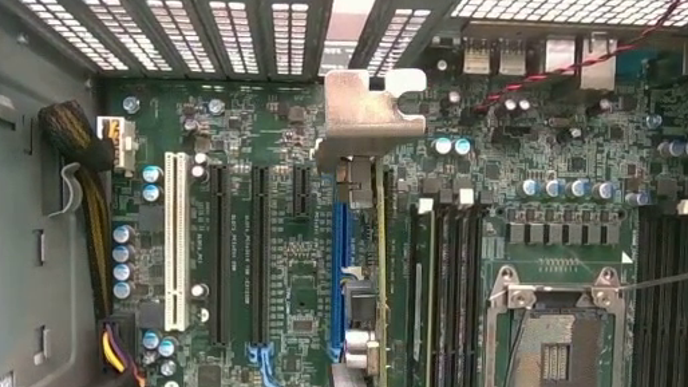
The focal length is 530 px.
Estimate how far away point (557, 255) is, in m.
0.277
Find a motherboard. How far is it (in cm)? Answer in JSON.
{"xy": [528, 197], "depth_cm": 27.4}
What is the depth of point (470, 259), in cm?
27.1
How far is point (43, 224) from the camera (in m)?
0.208
